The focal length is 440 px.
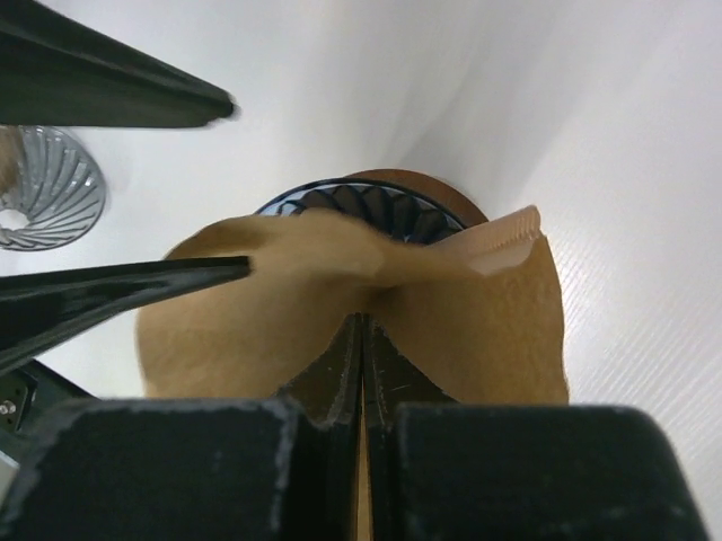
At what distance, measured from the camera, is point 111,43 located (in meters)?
0.08

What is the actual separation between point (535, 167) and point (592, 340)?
0.13 m

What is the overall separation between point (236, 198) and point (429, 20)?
185mm

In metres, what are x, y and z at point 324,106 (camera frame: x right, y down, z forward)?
(-0.029, -0.117, 0.308)

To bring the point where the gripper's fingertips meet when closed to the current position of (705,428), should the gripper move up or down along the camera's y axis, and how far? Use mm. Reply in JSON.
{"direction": "down", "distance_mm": 90}

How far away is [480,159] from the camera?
0.29 metres

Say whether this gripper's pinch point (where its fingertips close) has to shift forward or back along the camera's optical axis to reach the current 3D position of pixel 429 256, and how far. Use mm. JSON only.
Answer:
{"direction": "back", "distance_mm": 32}

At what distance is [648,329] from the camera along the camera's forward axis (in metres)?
0.29

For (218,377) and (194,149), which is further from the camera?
(194,149)

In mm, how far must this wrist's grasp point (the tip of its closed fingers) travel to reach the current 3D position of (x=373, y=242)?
44

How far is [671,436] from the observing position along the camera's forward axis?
30.6cm

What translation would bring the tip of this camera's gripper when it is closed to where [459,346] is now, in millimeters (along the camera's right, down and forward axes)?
(27, 3, -27)

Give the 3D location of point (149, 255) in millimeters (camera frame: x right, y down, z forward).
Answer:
(-183, -15, 370)

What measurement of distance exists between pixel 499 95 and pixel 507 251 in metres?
0.21

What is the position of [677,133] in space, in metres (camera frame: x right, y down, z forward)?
(0.187, -0.084, 0.262)

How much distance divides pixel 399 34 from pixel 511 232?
23.3 centimetres

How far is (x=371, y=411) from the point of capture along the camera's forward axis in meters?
0.07

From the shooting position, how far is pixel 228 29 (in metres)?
0.31

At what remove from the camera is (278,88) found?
312mm

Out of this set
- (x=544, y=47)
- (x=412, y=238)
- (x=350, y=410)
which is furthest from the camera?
(x=544, y=47)

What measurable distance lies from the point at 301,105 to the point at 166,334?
22.7 centimetres

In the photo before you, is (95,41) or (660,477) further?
(95,41)

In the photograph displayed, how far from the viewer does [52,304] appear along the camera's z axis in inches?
2.72

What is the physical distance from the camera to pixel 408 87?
0.957 ft

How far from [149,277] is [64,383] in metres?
0.44

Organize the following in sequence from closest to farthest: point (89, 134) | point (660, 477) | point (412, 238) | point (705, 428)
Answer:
point (660, 477), point (412, 238), point (705, 428), point (89, 134)

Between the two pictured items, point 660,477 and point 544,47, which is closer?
point 660,477
